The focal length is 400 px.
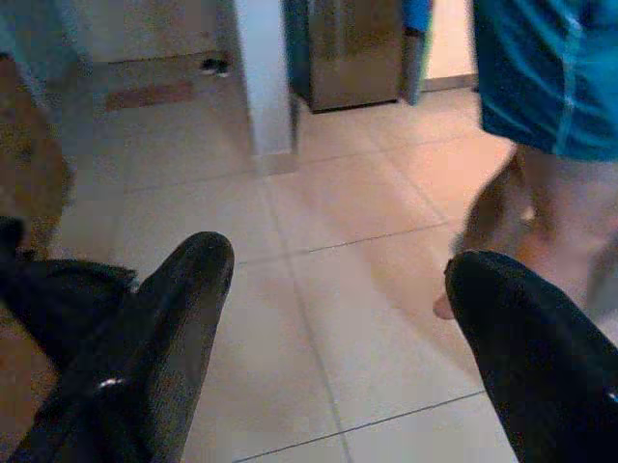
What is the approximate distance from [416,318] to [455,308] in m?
0.883

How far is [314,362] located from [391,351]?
0.176m

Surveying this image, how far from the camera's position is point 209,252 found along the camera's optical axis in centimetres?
9.6

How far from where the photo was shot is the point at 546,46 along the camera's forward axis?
454 millimetres

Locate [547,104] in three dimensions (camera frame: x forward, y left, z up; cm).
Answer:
(48.1, -28.9, 15.5)

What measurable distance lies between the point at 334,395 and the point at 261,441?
0.557 ft

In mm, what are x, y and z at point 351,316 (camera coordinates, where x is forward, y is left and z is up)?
(964, -96, -211)

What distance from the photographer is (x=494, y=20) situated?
49.4 centimetres

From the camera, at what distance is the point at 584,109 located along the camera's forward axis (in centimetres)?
45.6

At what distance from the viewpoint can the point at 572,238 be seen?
562 millimetres

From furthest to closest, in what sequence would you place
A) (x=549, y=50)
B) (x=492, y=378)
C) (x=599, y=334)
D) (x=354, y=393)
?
(x=354, y=393) > (x=549, y=50) > (x=492, y=378) > (x=599, y=334)

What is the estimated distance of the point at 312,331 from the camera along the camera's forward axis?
937mm

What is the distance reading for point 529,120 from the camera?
1.688 ft

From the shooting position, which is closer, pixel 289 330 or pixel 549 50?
pixel 549 50

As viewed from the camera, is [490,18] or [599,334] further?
[490,18]

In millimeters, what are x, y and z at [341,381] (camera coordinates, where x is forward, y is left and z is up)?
(845, -64, -324)

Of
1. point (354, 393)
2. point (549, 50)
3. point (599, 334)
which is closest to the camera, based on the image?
point (599, 334)

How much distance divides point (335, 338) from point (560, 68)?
2.240 feet

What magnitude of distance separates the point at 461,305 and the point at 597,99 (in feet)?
1.562

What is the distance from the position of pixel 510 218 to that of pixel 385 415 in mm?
489

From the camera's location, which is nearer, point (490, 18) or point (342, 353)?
point (490, 18)

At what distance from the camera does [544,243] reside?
598 mm

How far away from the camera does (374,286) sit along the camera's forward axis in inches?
40.65
